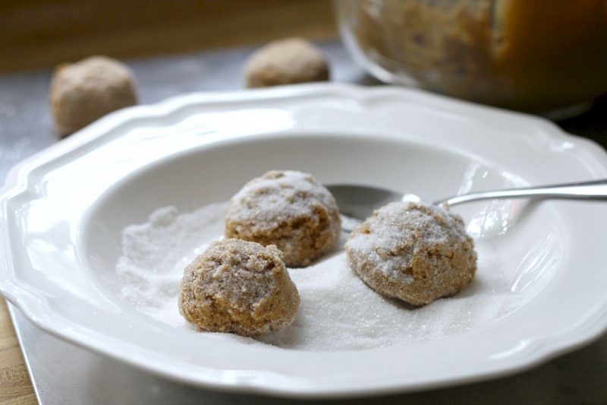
Determine the physical width of the cookie dough in bowl at (412, 252).
Best guess: 3.8 cm.
How far from the camera would you say the cookie dough in bowl at (412, 252) is?
Maybe 34.0 cm.
